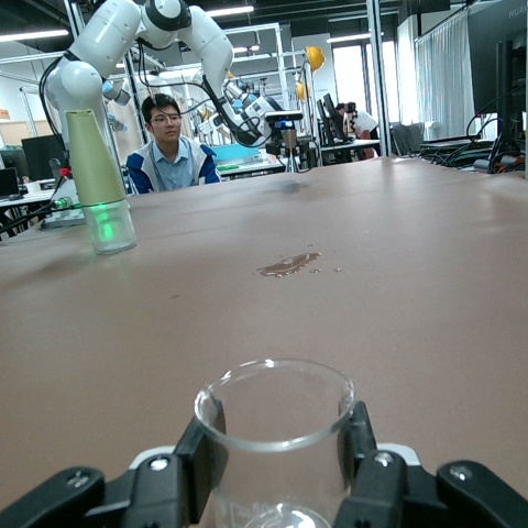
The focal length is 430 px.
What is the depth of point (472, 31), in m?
1.356
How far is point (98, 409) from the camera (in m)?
0.272
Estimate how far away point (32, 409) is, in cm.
28.3
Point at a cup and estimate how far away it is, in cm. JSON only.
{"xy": [273, 417], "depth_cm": 16.0}
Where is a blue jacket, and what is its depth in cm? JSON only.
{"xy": [141, 167], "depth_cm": 211.2}
